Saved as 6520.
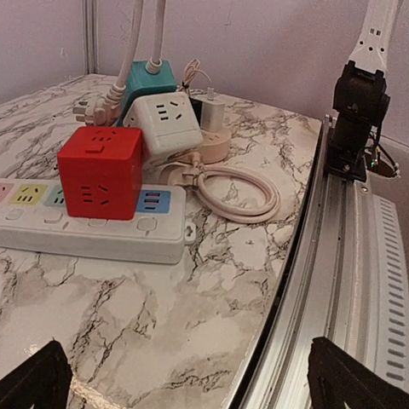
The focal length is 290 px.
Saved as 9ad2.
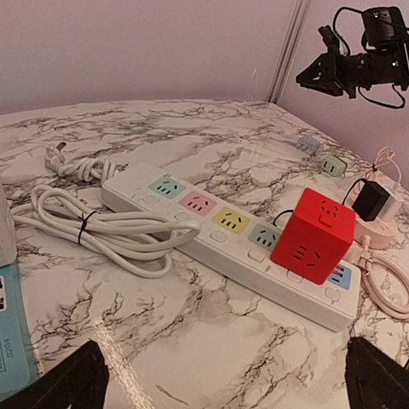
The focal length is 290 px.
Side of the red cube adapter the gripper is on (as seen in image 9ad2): left
